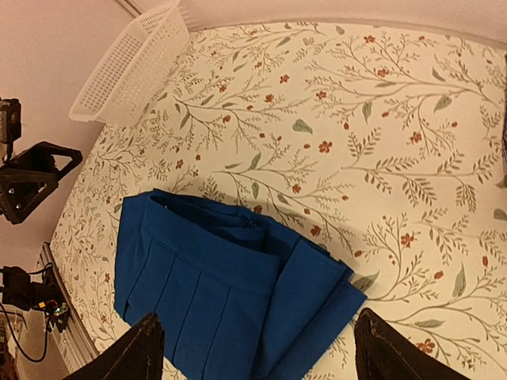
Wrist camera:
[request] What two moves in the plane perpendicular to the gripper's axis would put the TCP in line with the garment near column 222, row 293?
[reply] Left: 1.3 in, down: 4.5 in.
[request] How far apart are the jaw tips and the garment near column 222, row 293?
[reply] 6.7 in.
